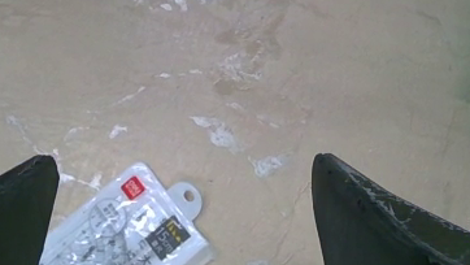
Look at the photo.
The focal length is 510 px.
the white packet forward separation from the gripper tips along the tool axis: 6.1 cm
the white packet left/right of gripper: left
